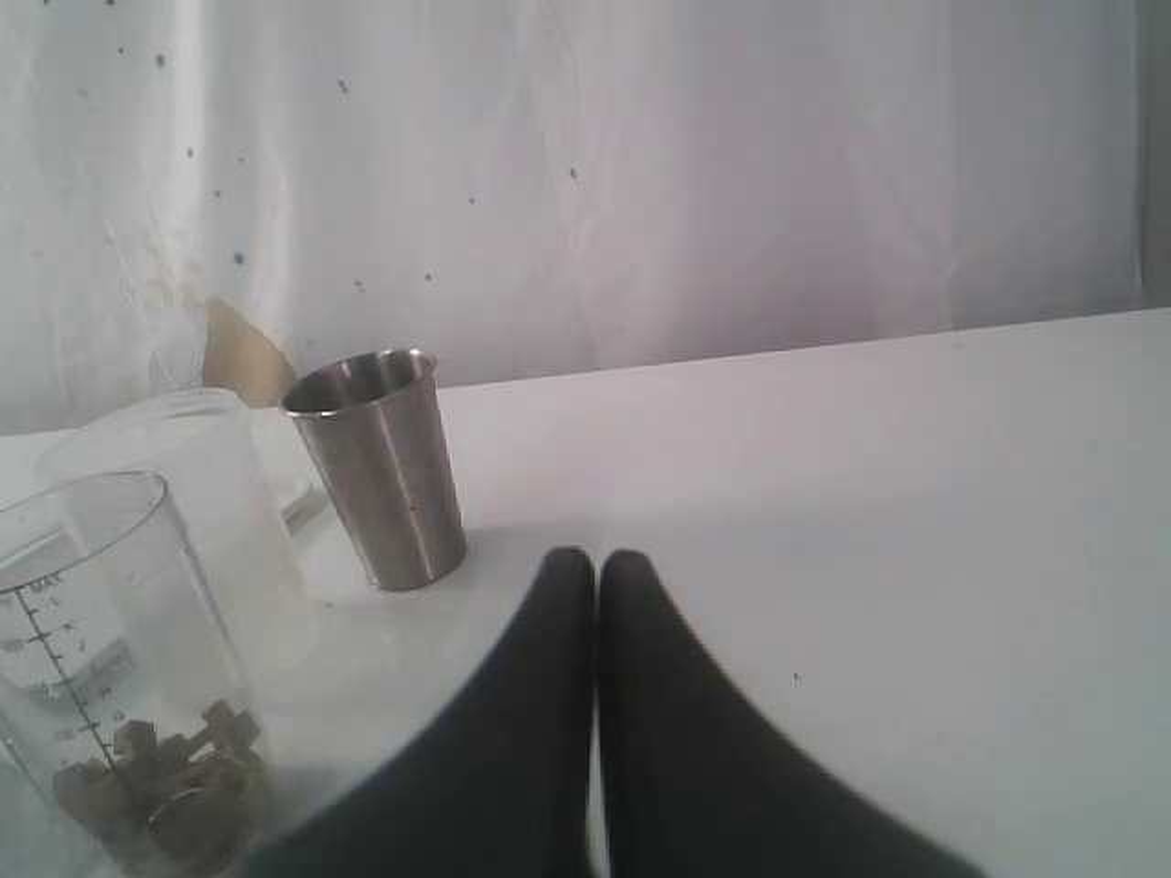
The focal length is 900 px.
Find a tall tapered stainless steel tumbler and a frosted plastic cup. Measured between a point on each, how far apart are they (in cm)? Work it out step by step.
Tall tapered stainless steel tumbler: at (363, 412), depth ≈ 46.2 cm
Frosted plastic cup: at (189, 438), depth ≈ 43.8 cm
Gap in the image plane ≈ 7.8 cm
Depth gap = 46.2 - 43.8 = 2.4 cm
Straight-line distance = sqrt(gap in the image plane^2 + depth gap^2) = sqrt(7.8^2 + 2.4^2) = 8.2 cm
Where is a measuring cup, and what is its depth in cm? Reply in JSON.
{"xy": [128, 717], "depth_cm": 31.8}
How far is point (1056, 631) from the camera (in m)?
0.387
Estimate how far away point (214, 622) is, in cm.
35.7
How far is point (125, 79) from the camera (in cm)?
81.5
